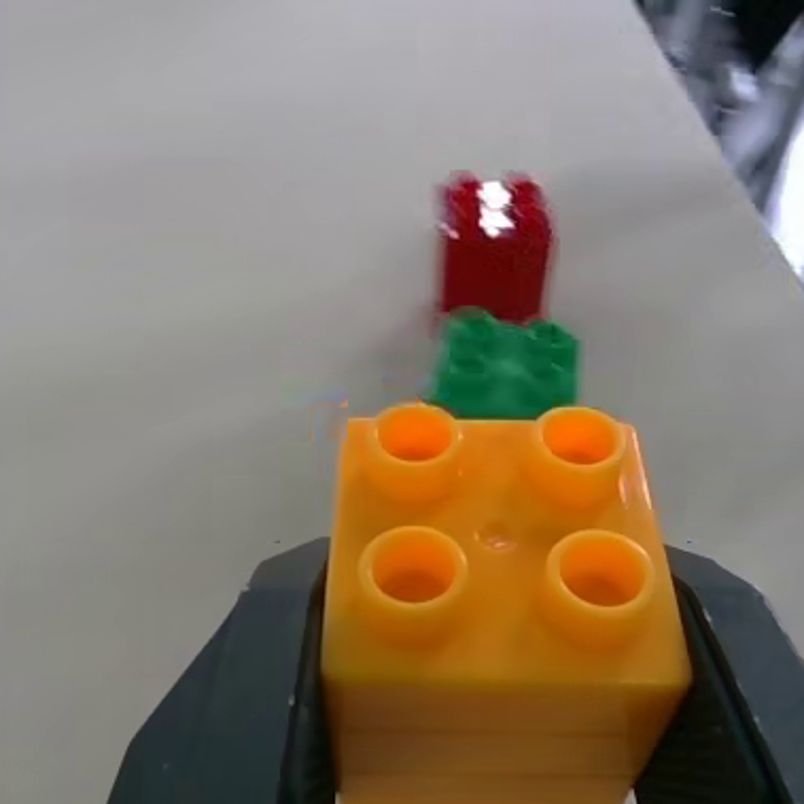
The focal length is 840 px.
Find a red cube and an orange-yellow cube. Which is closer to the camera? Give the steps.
Red cube: at (493, 221), depth ≈ 22.5 cm
Orange-yellow cube: at (508, 662), depth ≈ 7.2 cm
Depths: 7.2 < 22.5
Answer: orange-yellow cube
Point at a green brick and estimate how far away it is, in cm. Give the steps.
Position in the image: (503, 372)
Edges: (439, 359), (576, 380)
Apparent span = √((576 - 439)² + (380 - 359)²) = 139 px
True span ≈ 3.5 cm
Distance = focal length · true span / apparent span = 840 · 3.5 / 139 = 21.2 cm
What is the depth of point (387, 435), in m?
0.087
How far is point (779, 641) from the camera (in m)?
0.071
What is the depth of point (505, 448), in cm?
8.8
